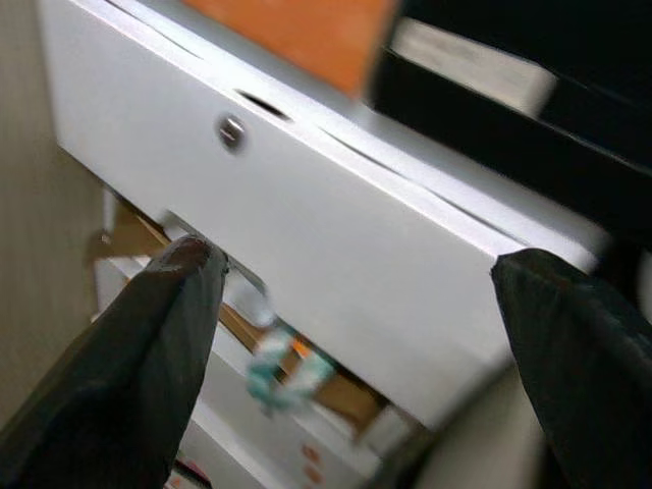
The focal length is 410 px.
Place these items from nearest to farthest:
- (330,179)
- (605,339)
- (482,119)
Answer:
(605,339) < (482,119) < (330,179)

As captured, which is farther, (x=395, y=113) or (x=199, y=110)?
(x=199, y=110)

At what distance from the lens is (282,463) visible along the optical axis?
1.599 feet

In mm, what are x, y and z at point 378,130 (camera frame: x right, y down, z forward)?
(31, -63, 235)

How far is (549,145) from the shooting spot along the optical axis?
0.188 m

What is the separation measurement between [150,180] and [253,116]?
0.441 feet

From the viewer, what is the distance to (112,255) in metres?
0.492

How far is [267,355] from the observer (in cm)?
37.7

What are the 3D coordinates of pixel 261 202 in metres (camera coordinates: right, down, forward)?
(-0.042, -0.026, 0.275)

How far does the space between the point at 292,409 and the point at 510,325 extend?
35.9 centimetres

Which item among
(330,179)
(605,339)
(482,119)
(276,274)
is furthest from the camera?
(276,274)

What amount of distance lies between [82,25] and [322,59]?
0.626 ft

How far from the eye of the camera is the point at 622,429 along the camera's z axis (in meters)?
0.060

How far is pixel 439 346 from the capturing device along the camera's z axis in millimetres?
259

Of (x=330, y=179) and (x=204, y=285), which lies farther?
(x=330, y=179)

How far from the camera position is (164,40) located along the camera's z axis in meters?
0.273

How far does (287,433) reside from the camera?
1.453ft

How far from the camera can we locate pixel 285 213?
0.269 meters

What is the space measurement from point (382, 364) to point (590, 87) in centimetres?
20.4

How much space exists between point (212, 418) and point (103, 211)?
11.42 inches

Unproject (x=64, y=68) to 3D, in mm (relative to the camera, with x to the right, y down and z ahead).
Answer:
(-204, -137, 328)

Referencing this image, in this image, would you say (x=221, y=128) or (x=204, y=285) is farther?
(x=221, y=128)

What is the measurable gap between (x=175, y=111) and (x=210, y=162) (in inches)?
1.62
